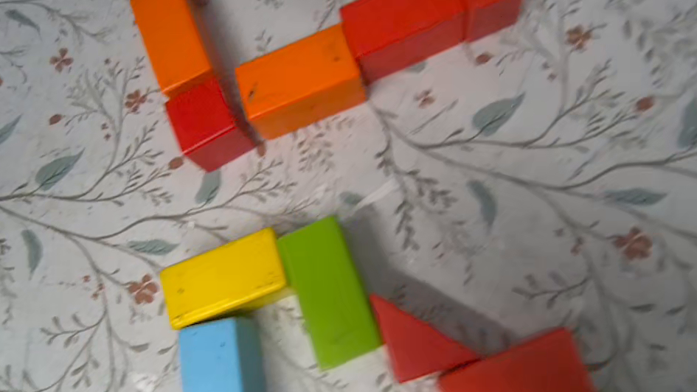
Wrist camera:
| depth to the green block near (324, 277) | 8.9 inches |
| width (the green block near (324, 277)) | 1.1 inches |
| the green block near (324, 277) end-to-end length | 2.4 inches |
